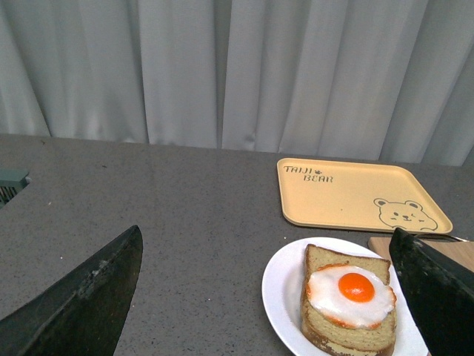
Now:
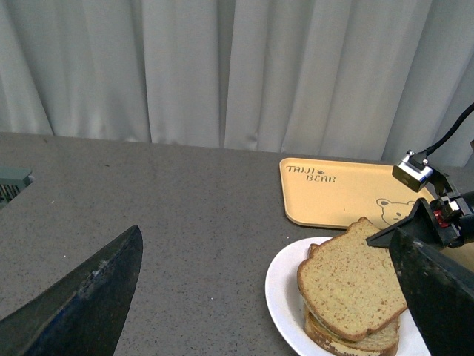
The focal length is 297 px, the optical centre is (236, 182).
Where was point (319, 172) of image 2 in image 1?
[317, 172]
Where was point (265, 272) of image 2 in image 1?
[262, 273]
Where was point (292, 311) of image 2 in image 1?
[289, 312]
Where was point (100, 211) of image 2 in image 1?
[97, 212]
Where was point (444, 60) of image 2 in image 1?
[440, 60]
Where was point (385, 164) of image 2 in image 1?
[383, 163]
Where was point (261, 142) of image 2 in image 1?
[259, 142]
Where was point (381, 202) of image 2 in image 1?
[378, 201]
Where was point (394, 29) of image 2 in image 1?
[390, 29]
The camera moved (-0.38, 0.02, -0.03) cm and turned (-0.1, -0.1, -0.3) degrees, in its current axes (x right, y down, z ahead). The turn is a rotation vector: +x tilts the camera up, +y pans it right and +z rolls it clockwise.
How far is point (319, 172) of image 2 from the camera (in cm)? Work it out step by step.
In image 1: (317, 172)
Lens distortion: small
Without the rotation = (317, 172) rotated by (0.1, 0.1, 0.3) degrees = (318, 172)
Parallax in x = 318 - 319 = -1 px, too small to triangulate
Depth ≈ 67.6 cm
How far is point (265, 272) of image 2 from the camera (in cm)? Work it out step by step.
In image 1: (262, 273)
Lens distortion: small
Without the rotation = (262, 273) rotated by (0.1, 0.1, 0.3) degrees = (262, 273)
Parallax in x = 262 - 265 = -3 px, too small to triangulate
Depth ≈ 42.8 cm
